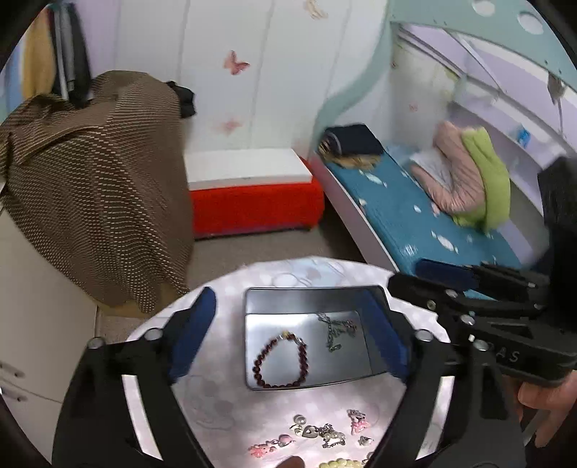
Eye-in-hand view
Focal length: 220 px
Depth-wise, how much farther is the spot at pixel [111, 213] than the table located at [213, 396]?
roughly 198 mm
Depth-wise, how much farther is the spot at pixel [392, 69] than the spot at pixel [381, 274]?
roughly 669 mm
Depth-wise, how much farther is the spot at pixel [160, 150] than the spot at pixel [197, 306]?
roughly 435 mm
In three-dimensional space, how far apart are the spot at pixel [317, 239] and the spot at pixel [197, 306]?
roughly 1234 mm
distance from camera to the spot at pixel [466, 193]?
roughly 889 mm
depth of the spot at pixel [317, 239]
roughly 1313 mm
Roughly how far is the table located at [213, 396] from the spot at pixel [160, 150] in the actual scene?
roughly 616 mm
